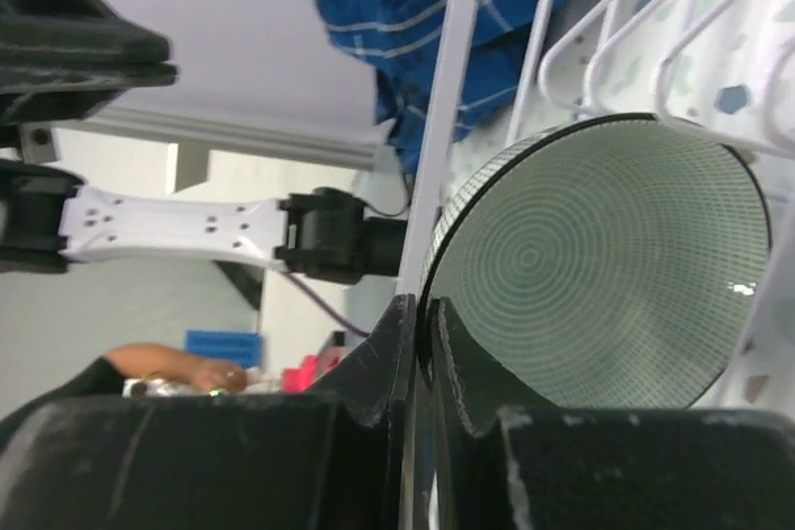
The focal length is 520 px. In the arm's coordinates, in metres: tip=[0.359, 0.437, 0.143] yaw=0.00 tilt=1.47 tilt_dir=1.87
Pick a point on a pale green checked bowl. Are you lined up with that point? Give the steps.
Pale green checked bowl: at (598, 257)
Spot straight below the gripper: (655, 322)
Gap right in the picture ≈ 0.002 m
Gap up in the picture ≈ 0.020 m
Picture right, in the arm's axes = (cos(yaw), sin(yaw)) = (cos(0.00), sin(0.00)) = (1.000, 0.000)
Picture up, in the arm's axes = (-sin(yaw), cos(yaw)) = (0.000, 1.000)
Move = gap right * picture right + gap up * picture up = 0.002 * (1.000, 0.000) + 0.020 * (0.000, 1.000) = (0.002, 0.020) m
Target = tip + move = (0.359, 0.437) + (0.002, 0.020) = (0.361, 0.457) m
Distance to move = sqrt(0.002^2 + 0.020^2) = 0.02010 m
Lined up (within 0.02 m)? 0.02010 >= 0.02, so no
